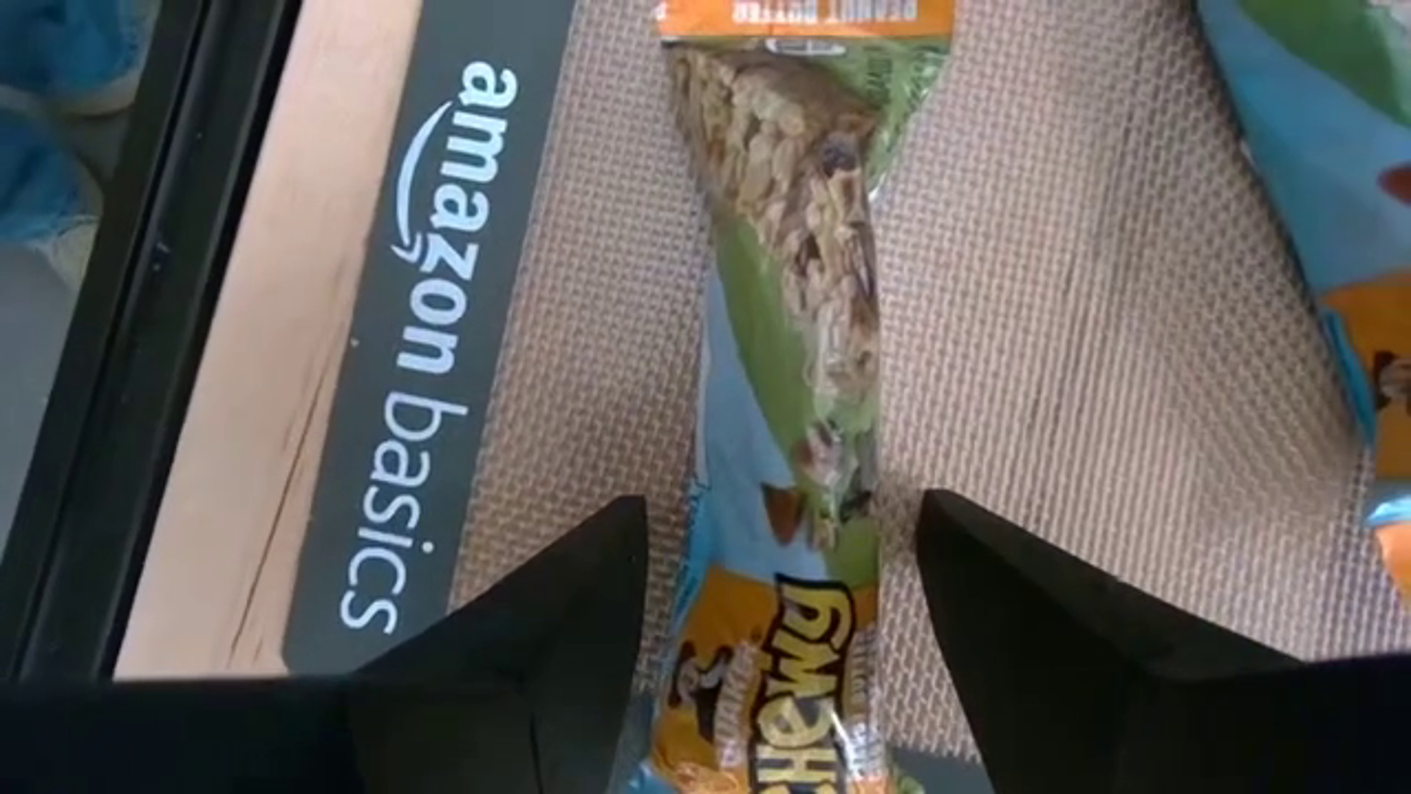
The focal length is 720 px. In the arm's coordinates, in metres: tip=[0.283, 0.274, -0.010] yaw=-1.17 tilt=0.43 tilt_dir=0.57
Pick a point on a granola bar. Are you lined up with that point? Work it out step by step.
Granola bar: at (799, 420)
Where the gripper would land: (787, 521)
Gap right in the picture ≈ 0.002 m
Gap up in the picture ≈ 0.014 m
Picture right, in the arm's axes = (cos(yaw), sin(yaw)) = (cos(-1.17), sin(-1.17)) = (0.390, -0.921)
Picture up, in the arm's axes = (-sin(yaw), cos(yaw)) = (0.921, 0.390)
Move = gap right * picture right + gap up * picture up = 0.002 * (0.390, -0.921) + 0.014 * (0.921, 0.390) = (0.014, 0.004) m
New position = tip + move = (0.283, 0.274) + (0.014, 0.004) = (0.297, 0.278) m
Length of the move = sqrt(0.014^2 + 0.004^2) = 0.015 m
Lined up (within 0.02 m)? 0.015 < 0.02, so yes
